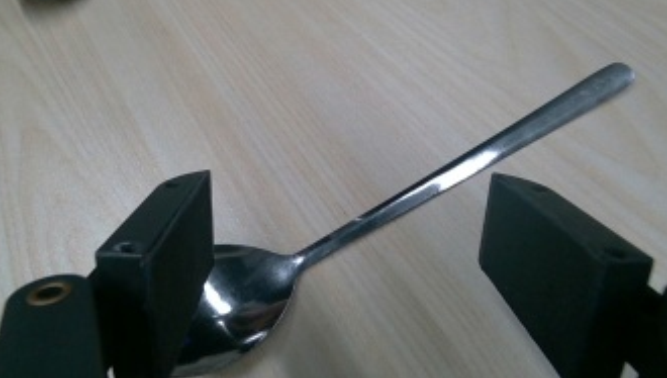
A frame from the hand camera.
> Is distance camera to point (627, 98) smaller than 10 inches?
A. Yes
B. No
A
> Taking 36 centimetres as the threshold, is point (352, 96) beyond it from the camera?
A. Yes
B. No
B
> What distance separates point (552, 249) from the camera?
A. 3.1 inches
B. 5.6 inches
A
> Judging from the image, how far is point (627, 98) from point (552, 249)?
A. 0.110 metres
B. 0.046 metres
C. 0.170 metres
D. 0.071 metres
A
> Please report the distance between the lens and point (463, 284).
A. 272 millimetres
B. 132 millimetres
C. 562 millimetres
B
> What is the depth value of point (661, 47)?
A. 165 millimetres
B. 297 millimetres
A
